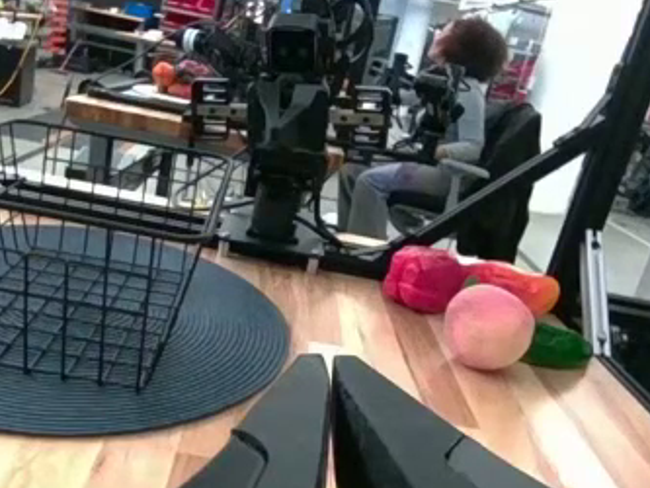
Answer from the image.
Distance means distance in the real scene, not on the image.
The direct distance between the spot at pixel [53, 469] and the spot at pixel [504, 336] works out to 40 cm.
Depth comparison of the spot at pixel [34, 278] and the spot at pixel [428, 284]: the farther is the spot at pixel [428, 284].
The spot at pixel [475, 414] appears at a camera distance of 51 cm.
